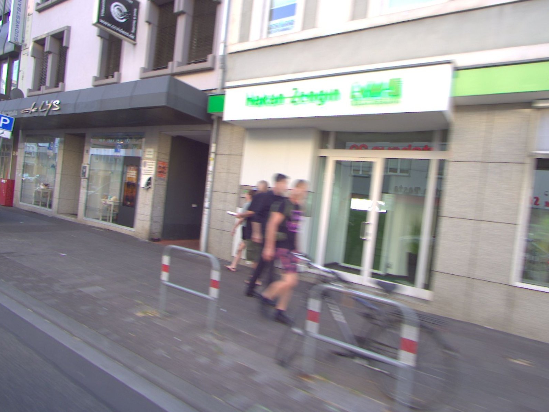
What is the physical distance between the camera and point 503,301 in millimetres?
4821

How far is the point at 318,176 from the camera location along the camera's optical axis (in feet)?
23.5

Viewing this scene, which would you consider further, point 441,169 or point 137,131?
point 137,131

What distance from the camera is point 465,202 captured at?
5184mm

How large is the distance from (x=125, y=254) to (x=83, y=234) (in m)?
2.86

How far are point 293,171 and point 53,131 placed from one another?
10.9 m

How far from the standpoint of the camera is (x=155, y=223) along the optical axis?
9758 mm

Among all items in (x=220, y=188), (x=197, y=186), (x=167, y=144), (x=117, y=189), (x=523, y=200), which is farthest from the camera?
(x=117, y=189)

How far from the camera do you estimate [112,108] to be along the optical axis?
8313mm

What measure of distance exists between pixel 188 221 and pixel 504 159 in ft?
28.1

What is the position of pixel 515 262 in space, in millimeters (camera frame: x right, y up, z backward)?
(3525, -793, -4780)

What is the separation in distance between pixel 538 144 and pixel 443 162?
1922 millimetres

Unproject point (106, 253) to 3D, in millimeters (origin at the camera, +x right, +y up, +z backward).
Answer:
(-3658, -1011, -7563)

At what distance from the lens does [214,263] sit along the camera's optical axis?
7.60 m

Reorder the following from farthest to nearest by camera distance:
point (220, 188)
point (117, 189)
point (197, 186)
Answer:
1. point (117, 189)
2. point (197, 186)
3. point (220, 188)

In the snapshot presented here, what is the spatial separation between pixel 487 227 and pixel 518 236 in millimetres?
414

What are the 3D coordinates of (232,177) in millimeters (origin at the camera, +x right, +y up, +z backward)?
(-984, 636, -8027)

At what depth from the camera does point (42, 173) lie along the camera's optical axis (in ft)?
49.5

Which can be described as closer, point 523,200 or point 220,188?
point 523,200

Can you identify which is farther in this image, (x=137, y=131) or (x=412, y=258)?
(x=137, y=131)

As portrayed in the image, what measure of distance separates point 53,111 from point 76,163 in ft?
11.3

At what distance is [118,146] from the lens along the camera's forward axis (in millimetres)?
14029

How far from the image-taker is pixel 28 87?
1486cm
